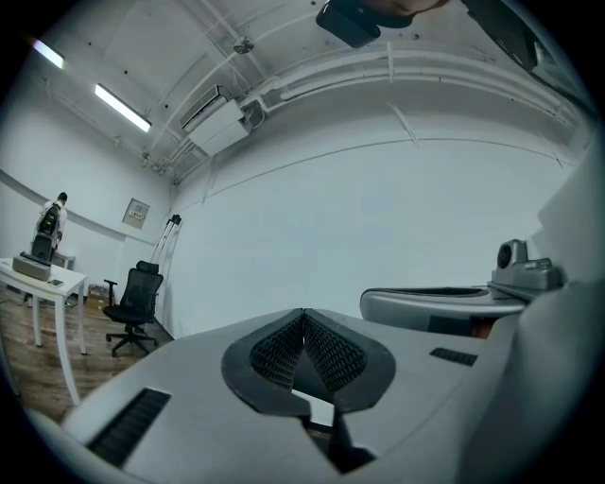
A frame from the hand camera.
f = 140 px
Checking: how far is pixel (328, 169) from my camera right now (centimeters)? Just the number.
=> 112.8
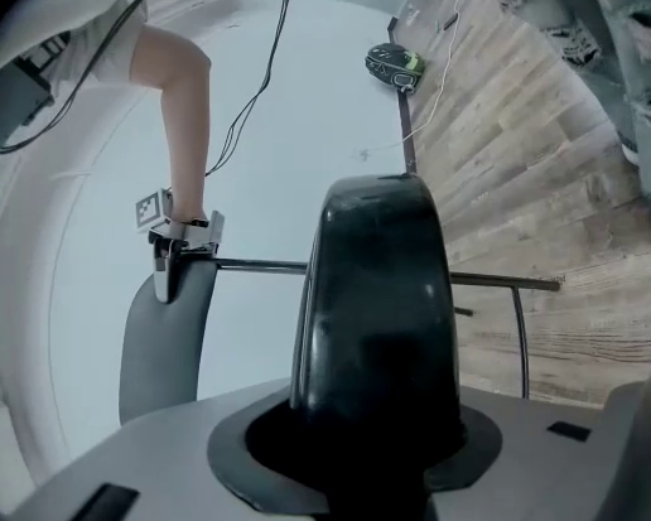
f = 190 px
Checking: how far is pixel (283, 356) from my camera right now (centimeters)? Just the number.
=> 70.7
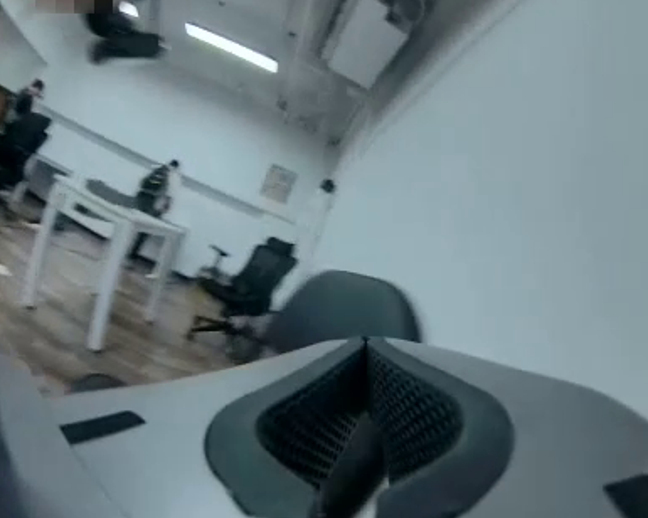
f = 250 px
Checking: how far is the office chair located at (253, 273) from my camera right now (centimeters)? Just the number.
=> 254.5
